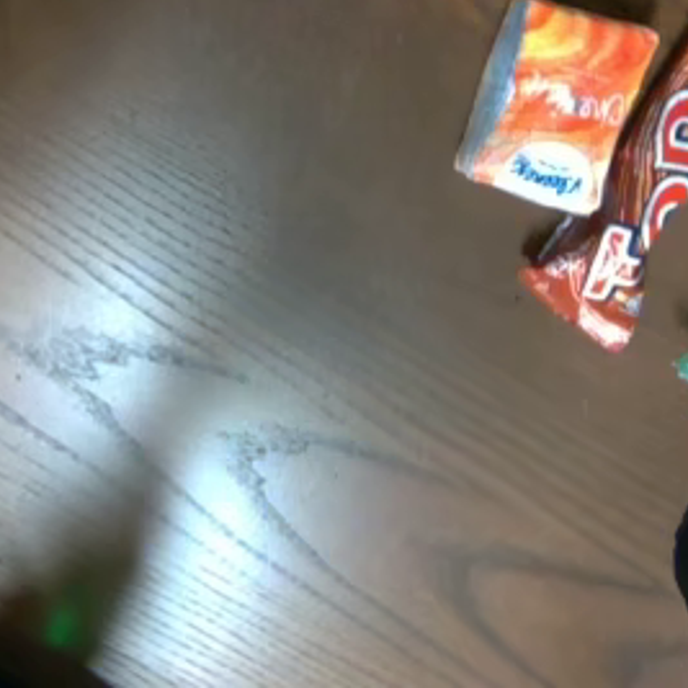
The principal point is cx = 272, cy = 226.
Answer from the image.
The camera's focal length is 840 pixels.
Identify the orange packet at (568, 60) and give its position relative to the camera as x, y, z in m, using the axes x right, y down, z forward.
(0.109, -0.061, 0.309)
